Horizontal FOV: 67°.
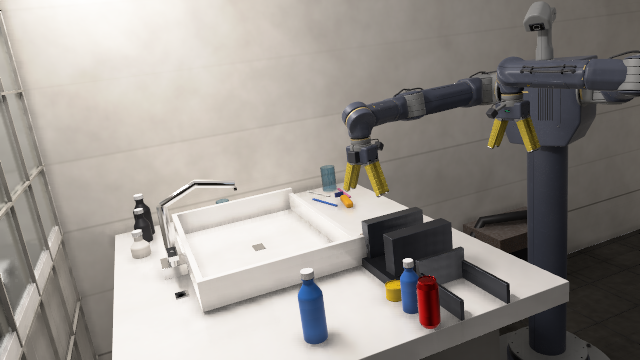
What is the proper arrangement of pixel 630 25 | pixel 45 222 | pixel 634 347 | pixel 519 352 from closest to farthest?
1. pixel 45 222
2. pixel 519 352
3. pixel 634 347
4. pixel 630 25

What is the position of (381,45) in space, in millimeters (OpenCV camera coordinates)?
(308, -675, 2426)

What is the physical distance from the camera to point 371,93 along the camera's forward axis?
2458 millimetres

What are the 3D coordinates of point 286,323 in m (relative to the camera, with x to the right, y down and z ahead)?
(-0.087, 0.373, 1.257)

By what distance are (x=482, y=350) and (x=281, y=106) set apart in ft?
4.602

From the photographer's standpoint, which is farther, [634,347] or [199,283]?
[634,347]

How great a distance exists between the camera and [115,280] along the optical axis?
1655 mm

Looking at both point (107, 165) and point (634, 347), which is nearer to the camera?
point (107, 165)

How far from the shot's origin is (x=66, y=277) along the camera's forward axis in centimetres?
199.3

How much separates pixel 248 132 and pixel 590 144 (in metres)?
2.248

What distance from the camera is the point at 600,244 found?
3.313m

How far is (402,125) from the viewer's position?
2563mm

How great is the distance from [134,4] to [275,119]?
76.5 centimetres

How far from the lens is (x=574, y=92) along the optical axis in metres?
1.696

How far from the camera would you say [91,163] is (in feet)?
6.665

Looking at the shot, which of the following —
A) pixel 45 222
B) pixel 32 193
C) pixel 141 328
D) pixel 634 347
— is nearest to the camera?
pixel 141 328

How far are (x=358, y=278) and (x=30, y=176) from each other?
1226 millimetres

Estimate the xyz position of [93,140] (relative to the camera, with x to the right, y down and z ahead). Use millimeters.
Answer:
(-944, -165, 2017)

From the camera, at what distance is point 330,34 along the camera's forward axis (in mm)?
2315

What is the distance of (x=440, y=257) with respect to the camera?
1.331m

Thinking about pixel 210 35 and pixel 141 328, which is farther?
pixel 210 35

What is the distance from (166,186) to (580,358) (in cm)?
192.2

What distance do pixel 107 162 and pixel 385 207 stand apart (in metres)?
1.194
